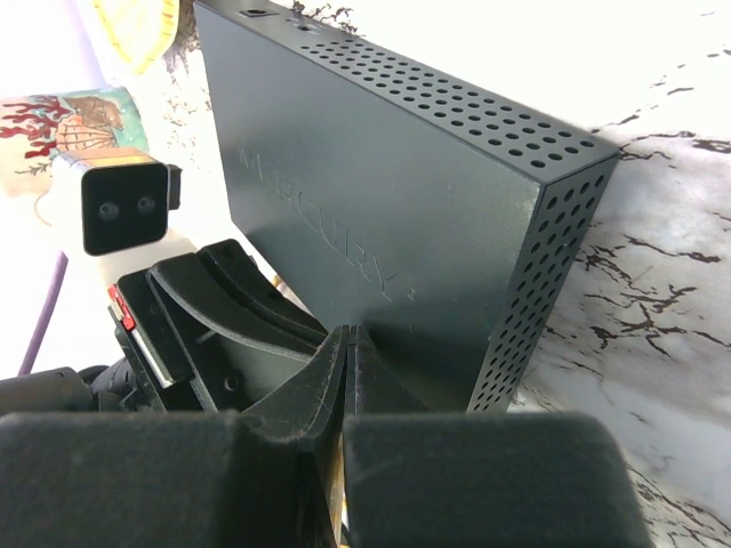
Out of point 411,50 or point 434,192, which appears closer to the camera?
point 434,192

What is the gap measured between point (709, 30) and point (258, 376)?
18.2cm

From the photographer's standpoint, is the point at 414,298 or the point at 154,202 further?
the point at 154,202

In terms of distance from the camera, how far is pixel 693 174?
0.253 feet

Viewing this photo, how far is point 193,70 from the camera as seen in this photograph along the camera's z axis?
267mm

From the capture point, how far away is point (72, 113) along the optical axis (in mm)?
422

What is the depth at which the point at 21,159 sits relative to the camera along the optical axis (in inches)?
15.84

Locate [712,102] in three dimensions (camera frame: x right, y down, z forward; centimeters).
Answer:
(5.5, -2.8, 7.1)

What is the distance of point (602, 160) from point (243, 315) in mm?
151

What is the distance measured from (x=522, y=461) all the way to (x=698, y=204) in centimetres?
7.2

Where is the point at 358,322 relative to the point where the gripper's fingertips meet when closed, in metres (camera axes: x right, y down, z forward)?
(0.003, -0.004, 0.001)

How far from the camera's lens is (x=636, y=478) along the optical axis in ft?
0.367

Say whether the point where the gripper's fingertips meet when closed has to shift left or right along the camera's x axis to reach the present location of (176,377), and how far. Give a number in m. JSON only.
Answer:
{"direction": "left", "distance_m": 0.075}

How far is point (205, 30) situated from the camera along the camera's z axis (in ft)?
0.532

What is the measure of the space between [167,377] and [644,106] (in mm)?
188

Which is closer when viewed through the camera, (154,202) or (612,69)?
(612,69)

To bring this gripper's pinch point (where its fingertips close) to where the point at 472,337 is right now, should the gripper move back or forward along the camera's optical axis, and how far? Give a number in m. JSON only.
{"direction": "back", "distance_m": 0.046}

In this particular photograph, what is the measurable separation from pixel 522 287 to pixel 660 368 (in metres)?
0.036

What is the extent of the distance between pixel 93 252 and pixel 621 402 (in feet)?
0.682

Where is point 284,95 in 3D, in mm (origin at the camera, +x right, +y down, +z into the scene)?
(-25, -54, 132)

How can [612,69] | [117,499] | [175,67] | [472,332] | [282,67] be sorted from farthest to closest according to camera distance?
[175,67]
[282,67]
[472,332]
[612,69]
[117,499]

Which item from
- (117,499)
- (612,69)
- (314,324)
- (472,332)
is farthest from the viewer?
(314,324)

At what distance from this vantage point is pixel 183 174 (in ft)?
1.272

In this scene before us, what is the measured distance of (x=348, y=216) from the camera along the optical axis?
128 mm

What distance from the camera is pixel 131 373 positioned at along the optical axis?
0.226 meters

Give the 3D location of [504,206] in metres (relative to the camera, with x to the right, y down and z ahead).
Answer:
(0.025, -0.013, 0.081)

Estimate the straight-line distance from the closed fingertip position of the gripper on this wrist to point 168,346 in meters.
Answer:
0.090
